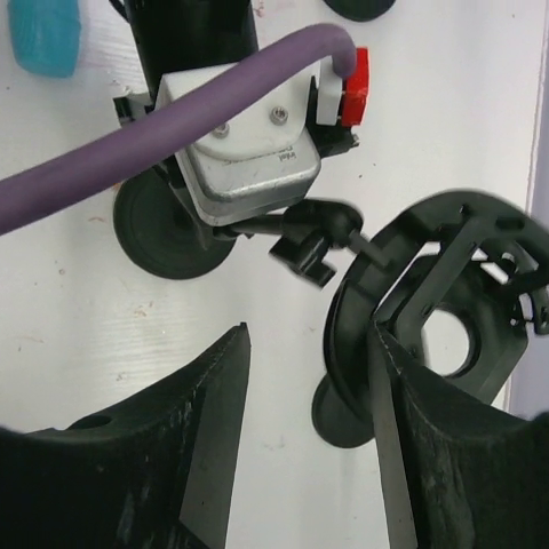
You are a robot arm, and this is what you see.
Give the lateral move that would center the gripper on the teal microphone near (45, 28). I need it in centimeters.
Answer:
19.0 left
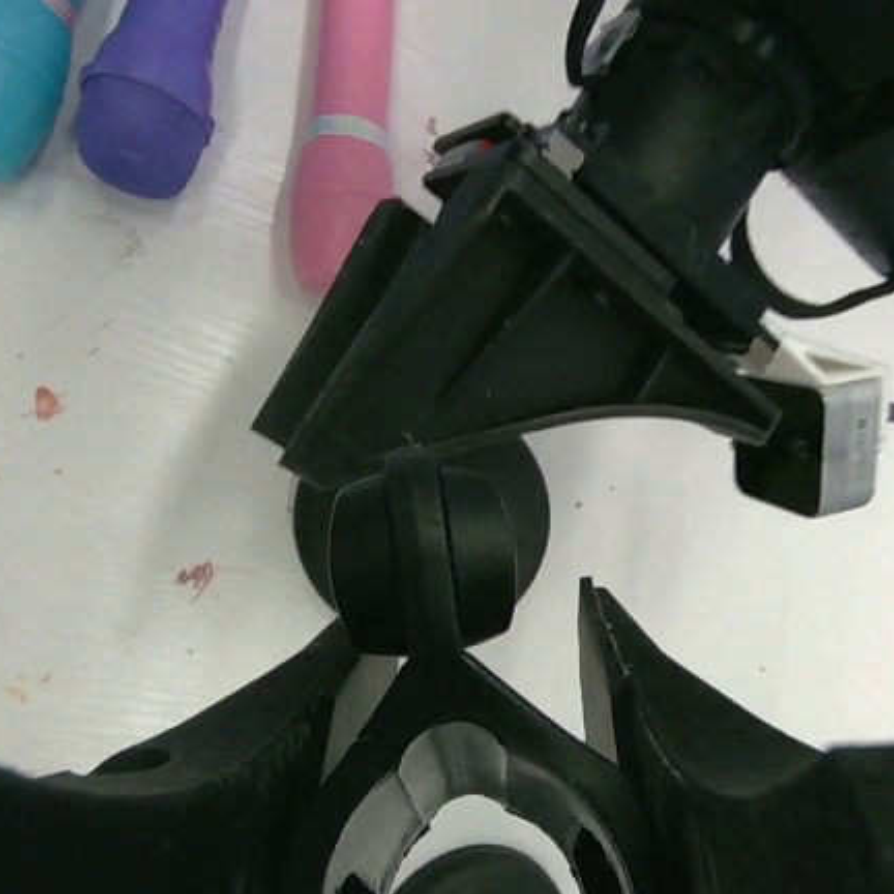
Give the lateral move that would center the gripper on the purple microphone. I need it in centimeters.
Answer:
13.2 left
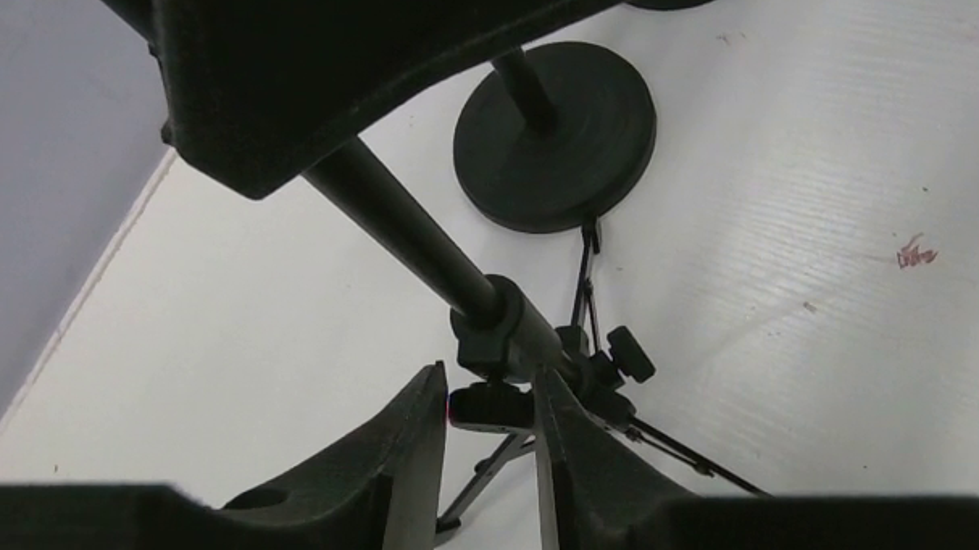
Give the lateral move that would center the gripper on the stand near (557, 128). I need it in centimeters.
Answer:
2.8 right
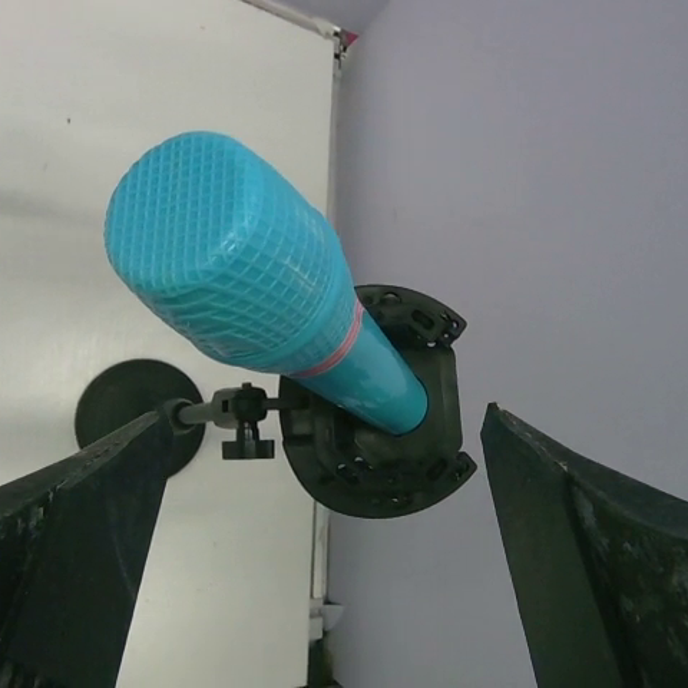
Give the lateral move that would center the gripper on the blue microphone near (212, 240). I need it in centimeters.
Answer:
1.9 left
